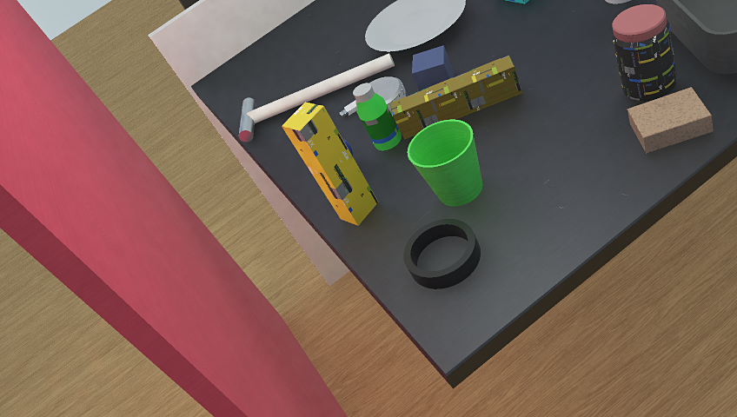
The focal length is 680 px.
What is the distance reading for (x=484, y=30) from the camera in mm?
1204

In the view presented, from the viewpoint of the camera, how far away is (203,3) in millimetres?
1471

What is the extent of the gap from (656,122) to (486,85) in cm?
26.5

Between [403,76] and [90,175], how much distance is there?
626 mm

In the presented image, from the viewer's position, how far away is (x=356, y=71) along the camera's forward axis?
1.24 meters

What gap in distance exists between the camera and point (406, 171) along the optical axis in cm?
102.3

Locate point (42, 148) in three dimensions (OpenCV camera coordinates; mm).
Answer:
(-292, -54, 610)

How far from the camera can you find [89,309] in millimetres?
2419

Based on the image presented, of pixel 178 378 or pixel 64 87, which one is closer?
pixel 178 378

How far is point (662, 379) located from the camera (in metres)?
1.43

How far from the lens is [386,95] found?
1122mm

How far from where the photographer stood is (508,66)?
1011mm

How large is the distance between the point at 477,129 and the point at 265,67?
603mm

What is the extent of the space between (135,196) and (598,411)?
104.6 cm

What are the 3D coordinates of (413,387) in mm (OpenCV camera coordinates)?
(109, 437, 1658)

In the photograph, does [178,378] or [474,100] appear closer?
[178,378]

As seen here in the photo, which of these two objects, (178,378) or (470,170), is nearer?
(178,378)
